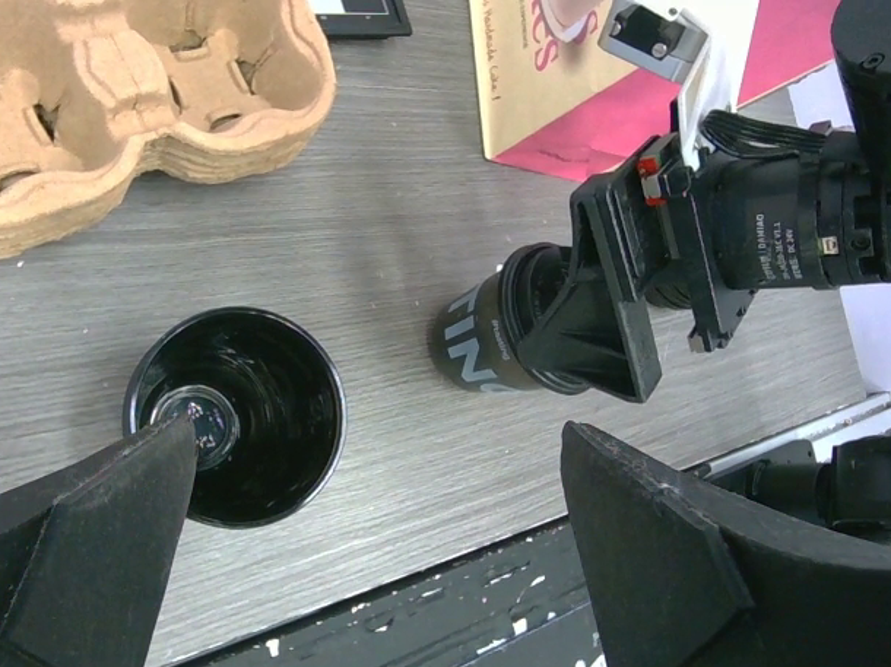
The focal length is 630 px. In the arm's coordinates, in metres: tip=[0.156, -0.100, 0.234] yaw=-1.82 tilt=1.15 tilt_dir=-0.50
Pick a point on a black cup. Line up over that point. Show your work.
Black cup: pixel (238, 371)
Going straight down, the gripper lands at: (176, 463)
Gap right in the image ≈ 0.018 m
Gap up in the image ≈ 0.045 m
Image right, in the arm's axes = (cos(yaw), sin(yaw)) = (cos(-1.82), sin(-1.82)) = (-0.247, -0.969)
Image up, in the arm's axes = (-sin(yaw), cos(yaw)) = (0.969, -0.247)
Move = gap right × image right + gap up × image up = 0.018 × (-0.247, -0.969) + 0.045 × (0.969, -0.247) = (0.039, -0.029) m
Target = tip + move = (0.156, -0.100) + (0.039, -0.029) = (0.195, -0.129) m
Distance to move = √(0.039² + (-0.029)²) = 0.049 m
Lined up before the move (within 0.02 m)? 0.049 ≥ 0.02, so no
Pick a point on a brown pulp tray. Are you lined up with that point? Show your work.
Brown pulp tray: pixel (10, 102)
Going straight down, the gripper lands at: (176, 463)
Gap right in the image ≈ -0.097 m
Gap up in the image ≈ 0.161 m
Image right, in the arm's axes = (cos(yaw), sin(yaw)) = (cos(-1.82), sin(-1.82)) = (-0.247, -0.969)
Image up, in the arm's axes = (-sin(yaw), cos(yaw)) = (0.969, -0.247)
Move = gap right × image right + gap up × image up = -0.097 × (-0.247, -0.969) + 0.161 × (0.969, -0.247) = (0.180, 0.054) m
Target = tip + move = (0.156, -0.100) + (0.180, 0.054) = (0.336, -0.046) m
Distance to move = √(0.180² + 0.054²) = 0.188 m
Lined up (within 0.02 m)? 0.188 ≥ 0.02, so no
